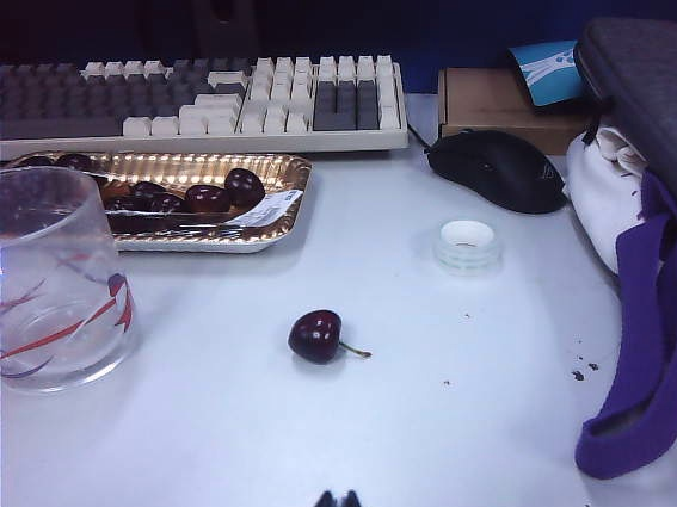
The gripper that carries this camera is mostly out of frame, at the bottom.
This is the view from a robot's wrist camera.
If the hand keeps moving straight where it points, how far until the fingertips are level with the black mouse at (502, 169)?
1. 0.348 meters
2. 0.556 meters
1
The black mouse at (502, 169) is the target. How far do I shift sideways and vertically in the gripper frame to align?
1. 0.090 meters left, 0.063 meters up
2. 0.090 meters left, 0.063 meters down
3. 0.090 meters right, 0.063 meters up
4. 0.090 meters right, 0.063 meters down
4
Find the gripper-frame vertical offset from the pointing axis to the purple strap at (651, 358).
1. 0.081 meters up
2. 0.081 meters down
2
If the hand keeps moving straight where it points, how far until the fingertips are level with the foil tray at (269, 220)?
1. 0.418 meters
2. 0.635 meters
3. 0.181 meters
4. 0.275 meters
4
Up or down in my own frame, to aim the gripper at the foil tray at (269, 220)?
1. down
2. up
1
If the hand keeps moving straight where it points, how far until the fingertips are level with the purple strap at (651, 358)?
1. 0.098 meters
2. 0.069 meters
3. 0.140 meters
3
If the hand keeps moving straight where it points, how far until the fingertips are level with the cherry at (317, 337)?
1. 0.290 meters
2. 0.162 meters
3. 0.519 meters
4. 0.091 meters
2
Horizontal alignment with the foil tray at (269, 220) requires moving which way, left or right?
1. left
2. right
1
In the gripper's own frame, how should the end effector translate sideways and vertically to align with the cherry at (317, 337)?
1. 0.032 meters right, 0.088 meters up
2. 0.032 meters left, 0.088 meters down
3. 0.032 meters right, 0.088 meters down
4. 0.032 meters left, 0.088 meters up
2
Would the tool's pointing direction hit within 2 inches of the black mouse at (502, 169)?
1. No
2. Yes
1
